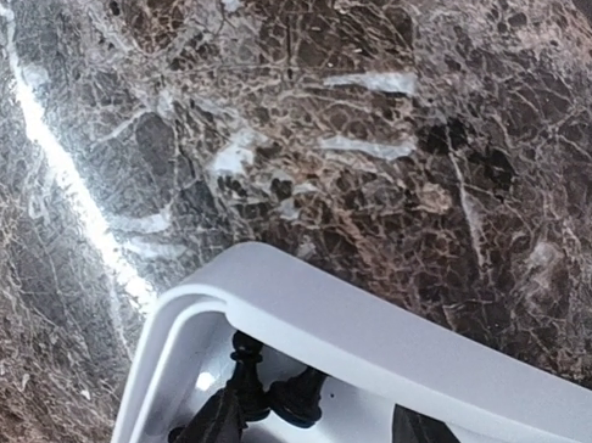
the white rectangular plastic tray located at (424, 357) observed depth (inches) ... 3.2
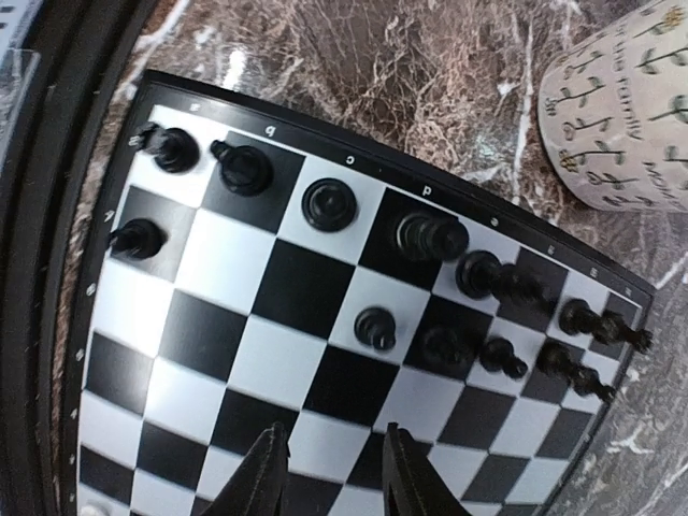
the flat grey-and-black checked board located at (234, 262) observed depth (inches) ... 5.2
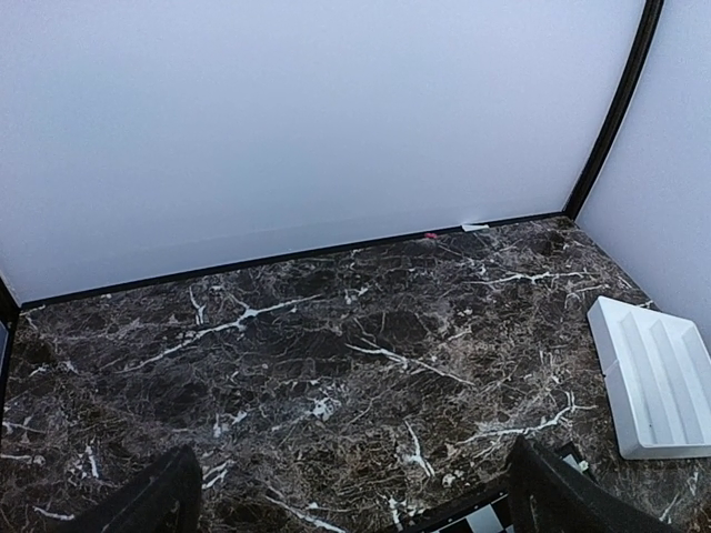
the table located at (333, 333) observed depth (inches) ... 19.1
